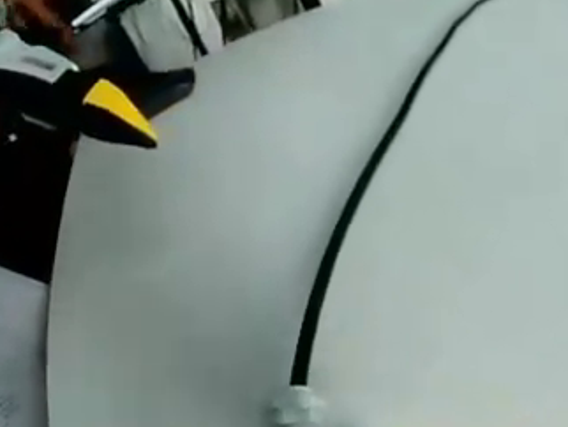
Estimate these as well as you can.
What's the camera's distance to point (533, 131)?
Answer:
Roughly 186 millimetres.
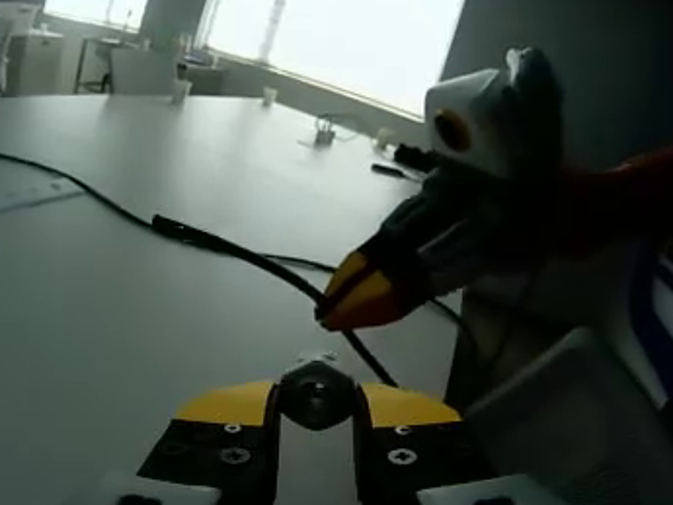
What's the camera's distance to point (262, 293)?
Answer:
Roughly 492 millimetres.
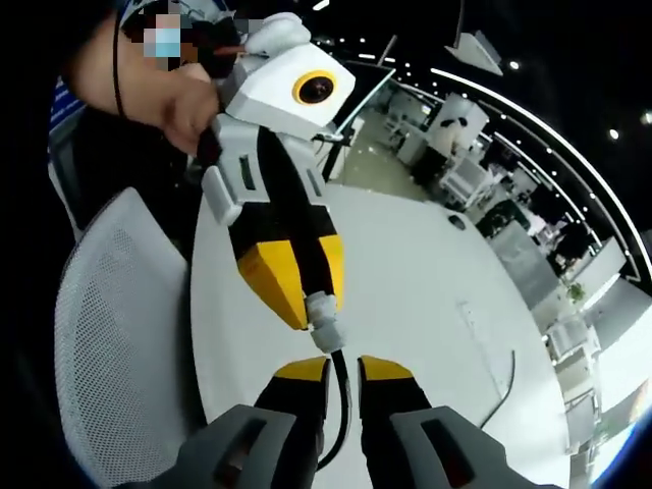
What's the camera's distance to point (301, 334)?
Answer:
Roughly 296 millimetres.
